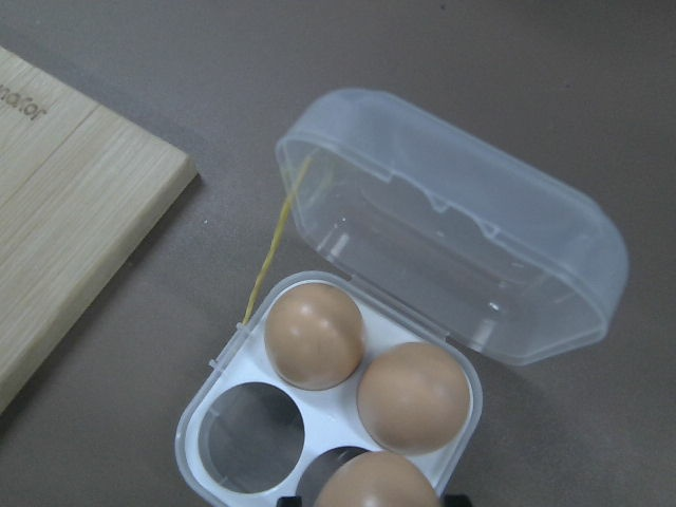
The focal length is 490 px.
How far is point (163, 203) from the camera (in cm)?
26.1
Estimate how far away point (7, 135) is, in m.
0.265
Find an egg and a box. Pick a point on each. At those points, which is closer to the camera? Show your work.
Egg: at (414, 390), depth ~ 17.8 cm
Box: at (428, 187), depth ~ 11.7 cm
Depths: 11.7 < 17.8
Closer to the camera: box
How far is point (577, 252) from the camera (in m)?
0.112
